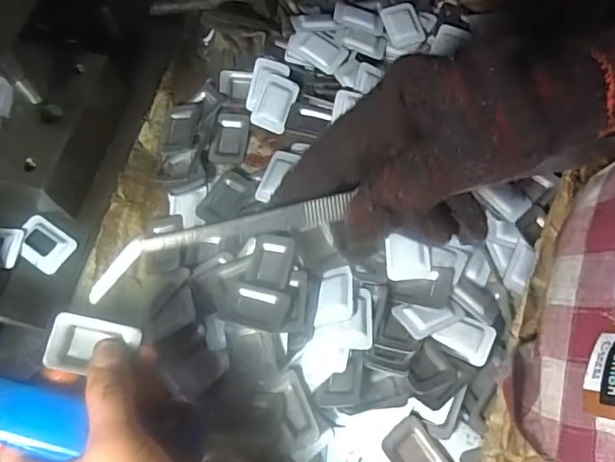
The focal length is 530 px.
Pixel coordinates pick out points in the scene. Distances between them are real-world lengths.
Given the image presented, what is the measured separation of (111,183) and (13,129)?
0.219ft

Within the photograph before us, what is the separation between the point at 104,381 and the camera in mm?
236

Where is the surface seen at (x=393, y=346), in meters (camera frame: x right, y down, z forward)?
(0.050, 0.067, 0.306)

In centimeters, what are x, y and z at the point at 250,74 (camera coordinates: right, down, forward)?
(-4.2, -11.6, 39.7)

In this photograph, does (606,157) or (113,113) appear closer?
(606,157)

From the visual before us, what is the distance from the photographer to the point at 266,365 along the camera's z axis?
1.005 ft

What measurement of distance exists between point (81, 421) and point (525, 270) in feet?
0.880

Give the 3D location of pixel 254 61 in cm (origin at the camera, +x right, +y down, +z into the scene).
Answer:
(-4.0, -12.6, 39.6)

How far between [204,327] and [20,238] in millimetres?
132

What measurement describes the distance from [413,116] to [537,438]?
167 millimetres

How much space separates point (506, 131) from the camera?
240 mm

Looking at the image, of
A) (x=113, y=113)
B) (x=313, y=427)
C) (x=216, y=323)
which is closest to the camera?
(x=313, y=427)

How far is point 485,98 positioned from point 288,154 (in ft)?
0.540

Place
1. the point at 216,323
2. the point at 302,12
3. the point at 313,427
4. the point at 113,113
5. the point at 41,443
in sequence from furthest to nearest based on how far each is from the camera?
the point at 302,12 → the point at 113,113 → the point at 216,323 → the point at 313,427 → the point at 41,443

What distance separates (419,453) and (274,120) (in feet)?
0.782

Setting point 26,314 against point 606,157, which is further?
point 26,314

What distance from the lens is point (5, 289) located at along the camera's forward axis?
0.328 m

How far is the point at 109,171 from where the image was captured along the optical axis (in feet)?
1.193

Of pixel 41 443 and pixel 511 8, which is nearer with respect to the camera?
pixel 41 443

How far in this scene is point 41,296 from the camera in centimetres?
32.6

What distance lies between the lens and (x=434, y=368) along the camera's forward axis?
0.987ft

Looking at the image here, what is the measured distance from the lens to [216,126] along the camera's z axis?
38.8 centimetres

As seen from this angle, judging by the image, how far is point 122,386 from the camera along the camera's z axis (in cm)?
23.7
